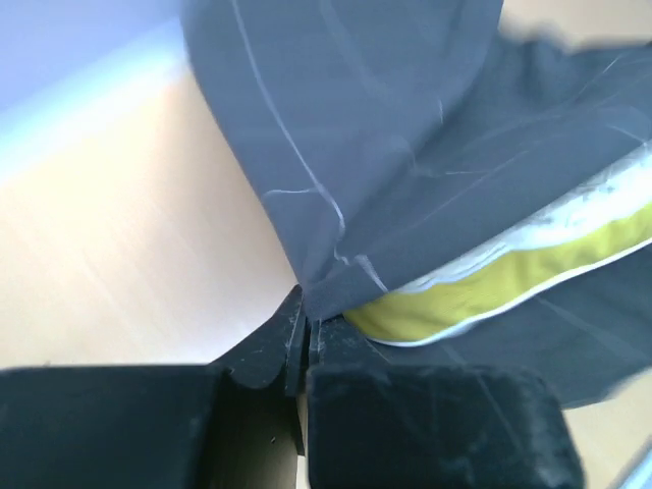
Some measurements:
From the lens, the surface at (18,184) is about 488 mm away.
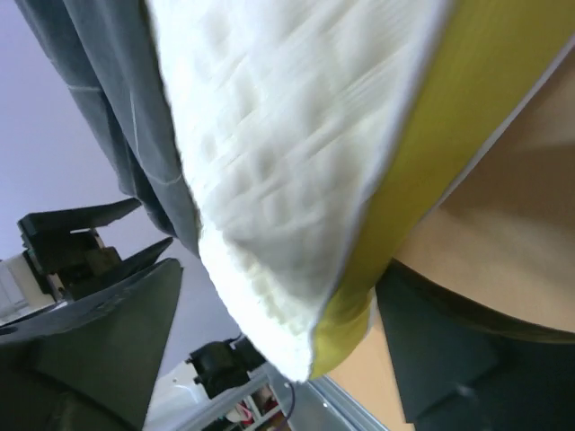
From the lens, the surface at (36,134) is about 721 mm away.
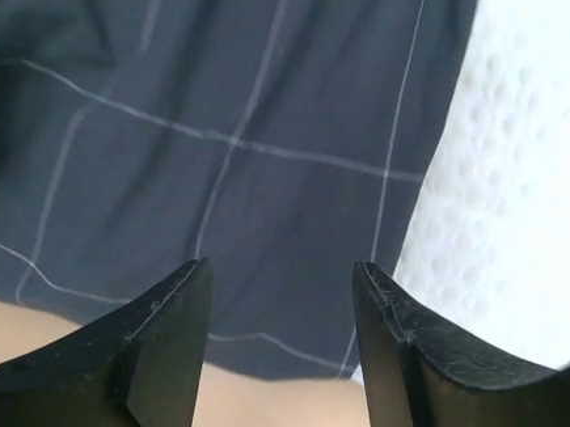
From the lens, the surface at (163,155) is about 243 mm away.
